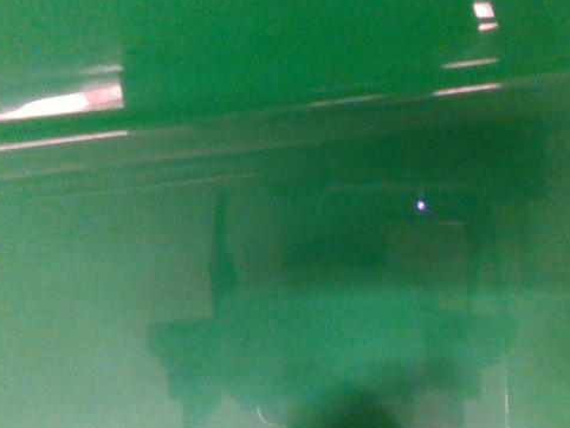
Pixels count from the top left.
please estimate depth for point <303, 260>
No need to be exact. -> About 23 centimetres
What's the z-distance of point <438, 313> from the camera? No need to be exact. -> About 23 centimetres
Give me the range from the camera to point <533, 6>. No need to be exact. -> About 23 centimetres
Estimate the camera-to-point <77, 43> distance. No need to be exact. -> About 23 centimetres
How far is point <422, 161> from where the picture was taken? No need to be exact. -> About 23 centimetres
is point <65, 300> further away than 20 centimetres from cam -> Yes
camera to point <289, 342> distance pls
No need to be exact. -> About 24 centimetres
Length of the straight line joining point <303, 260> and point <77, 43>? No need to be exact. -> About 10 centimetres
